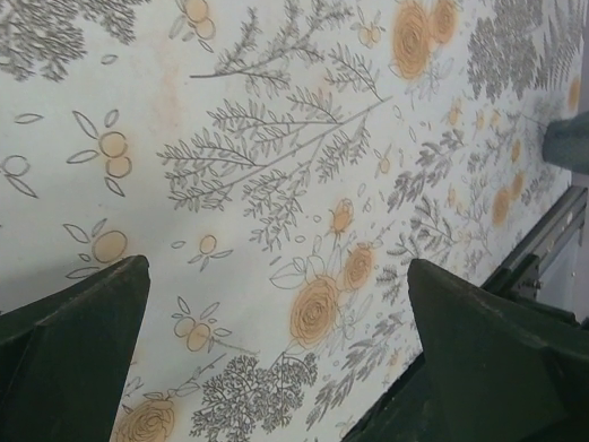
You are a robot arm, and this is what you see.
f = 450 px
the patterned countertop near (269, 110) compared to pixel (127, 157), nearer - Pixel (127, 157).
pixel (353, 240) compared to pixel (296, 122), nearer - Pixel (296, 122).
pixel (150, 107) compared to pixel (585, 135), nearer - Pixel (150, 107).
